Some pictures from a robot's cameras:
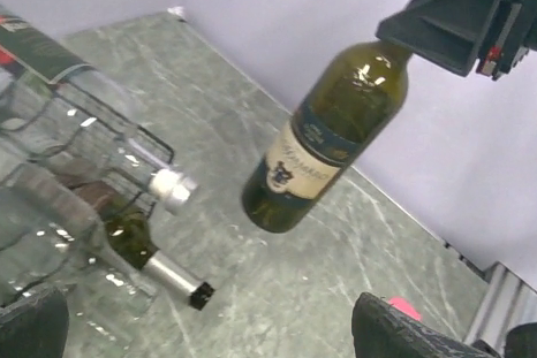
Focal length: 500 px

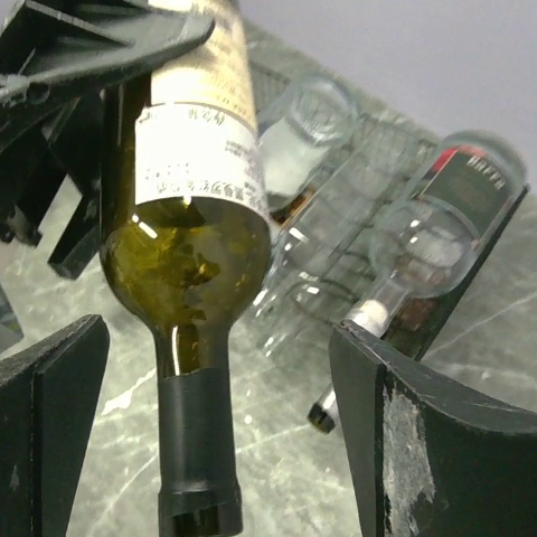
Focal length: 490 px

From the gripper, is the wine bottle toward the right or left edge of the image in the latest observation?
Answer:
left
